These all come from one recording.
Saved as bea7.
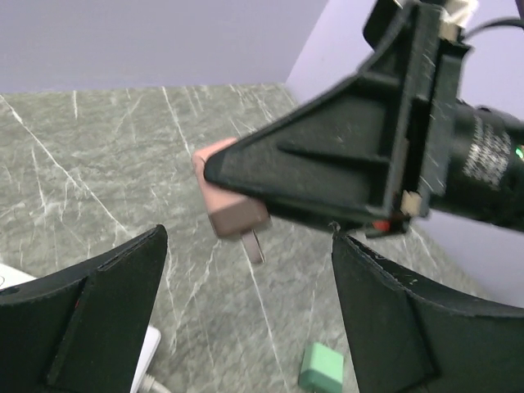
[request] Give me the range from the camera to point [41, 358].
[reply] About 6.7 cm from the camera.
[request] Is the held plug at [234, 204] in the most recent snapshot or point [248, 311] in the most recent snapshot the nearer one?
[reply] That's the held plug at [234, 204] in the most recent snapshot.
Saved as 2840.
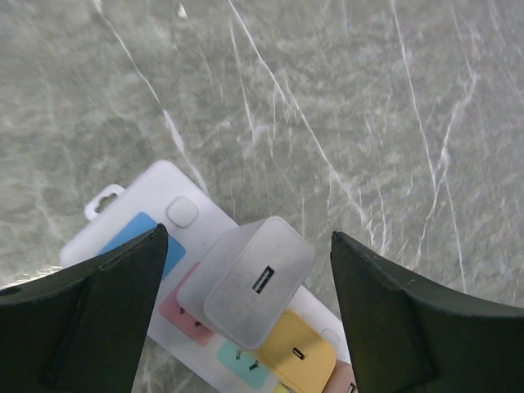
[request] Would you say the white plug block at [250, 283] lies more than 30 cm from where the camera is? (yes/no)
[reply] No
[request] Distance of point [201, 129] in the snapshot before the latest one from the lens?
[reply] Estimated at 54.8 cm.
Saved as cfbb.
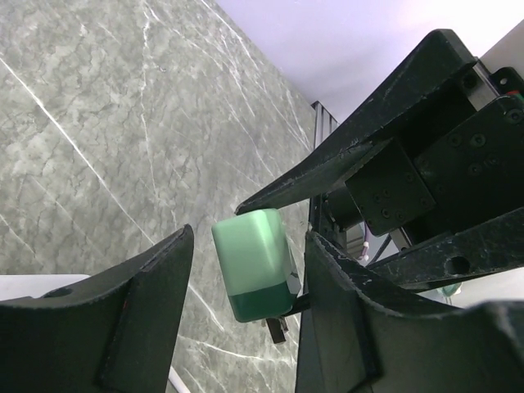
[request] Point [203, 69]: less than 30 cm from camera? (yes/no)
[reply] No
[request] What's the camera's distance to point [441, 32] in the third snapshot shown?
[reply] Close to 12.3 cm.
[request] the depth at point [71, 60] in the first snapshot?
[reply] Depth: 44.6 cm.
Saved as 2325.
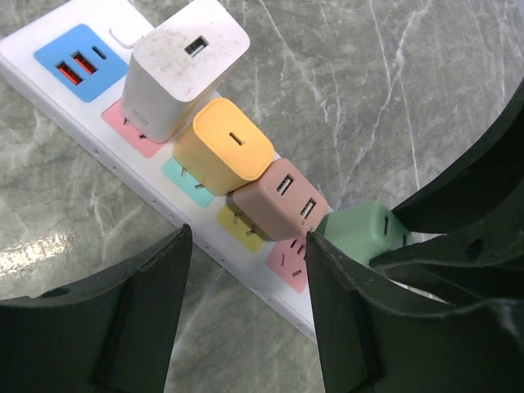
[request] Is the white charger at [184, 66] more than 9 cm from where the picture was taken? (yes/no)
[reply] Yes
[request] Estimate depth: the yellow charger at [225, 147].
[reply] That's 15.5 cm.
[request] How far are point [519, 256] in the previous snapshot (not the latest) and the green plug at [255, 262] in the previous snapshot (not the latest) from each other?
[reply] Approximately 9.6 cm.
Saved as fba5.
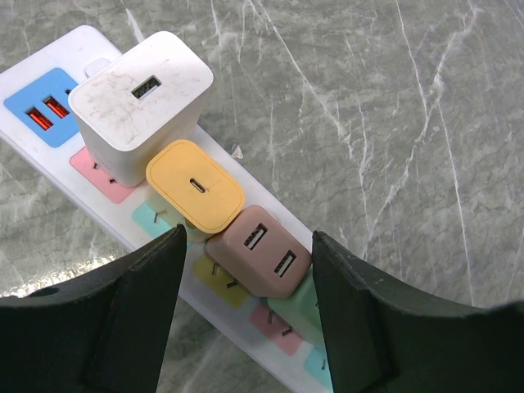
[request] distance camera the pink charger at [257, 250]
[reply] 13.9 cm from the camera.
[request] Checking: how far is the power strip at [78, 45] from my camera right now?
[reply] The camera is 17.7 cm from the power strip at [78, 45].
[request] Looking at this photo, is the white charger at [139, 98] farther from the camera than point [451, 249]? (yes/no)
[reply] No
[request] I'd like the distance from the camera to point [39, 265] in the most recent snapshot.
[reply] About 17.3 cm from the camera.
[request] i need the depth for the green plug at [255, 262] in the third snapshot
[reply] 13.2 cm, roughly.
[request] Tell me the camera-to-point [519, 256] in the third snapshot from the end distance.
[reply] The depth is 11.1 cm.
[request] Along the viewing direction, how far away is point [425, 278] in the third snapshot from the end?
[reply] Maybe 12.7 cm.
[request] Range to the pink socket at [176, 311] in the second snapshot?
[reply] Roughly 17.2 cm.
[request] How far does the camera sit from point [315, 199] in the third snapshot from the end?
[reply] Looks like 50.6 cm.
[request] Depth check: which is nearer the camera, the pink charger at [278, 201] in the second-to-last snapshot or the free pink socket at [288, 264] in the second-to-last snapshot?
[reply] The pink charger, it seems.
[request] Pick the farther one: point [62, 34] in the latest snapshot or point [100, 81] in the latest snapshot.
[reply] Probably point [62, 34] in the latest snapshot.
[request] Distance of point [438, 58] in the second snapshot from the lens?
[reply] The camera is 37.3 cm from point [438, 58] in the second snapshot.
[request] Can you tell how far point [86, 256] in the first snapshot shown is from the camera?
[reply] About 33.3 cm from the camera.
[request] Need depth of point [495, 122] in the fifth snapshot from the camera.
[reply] I'd say 33.8 cm.
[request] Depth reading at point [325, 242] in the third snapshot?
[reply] Its depth is about 12.6 cm.
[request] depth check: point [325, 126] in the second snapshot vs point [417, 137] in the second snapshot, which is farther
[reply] Farther: point [417, 137] in the second snapshot
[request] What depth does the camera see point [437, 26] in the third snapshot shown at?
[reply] 55.4 cm.
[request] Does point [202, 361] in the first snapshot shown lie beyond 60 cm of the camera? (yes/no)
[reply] No
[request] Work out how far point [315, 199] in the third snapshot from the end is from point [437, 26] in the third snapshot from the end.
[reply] Roughly 37.8 cm in a straight line.
